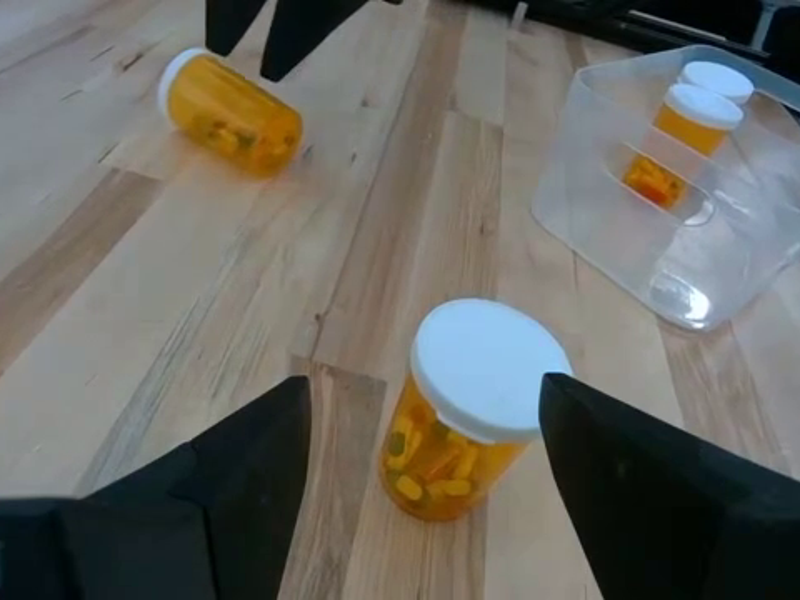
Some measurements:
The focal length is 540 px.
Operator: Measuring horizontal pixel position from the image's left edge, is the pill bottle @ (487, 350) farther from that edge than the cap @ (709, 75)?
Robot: no
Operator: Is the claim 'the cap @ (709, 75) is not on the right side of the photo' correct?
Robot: no
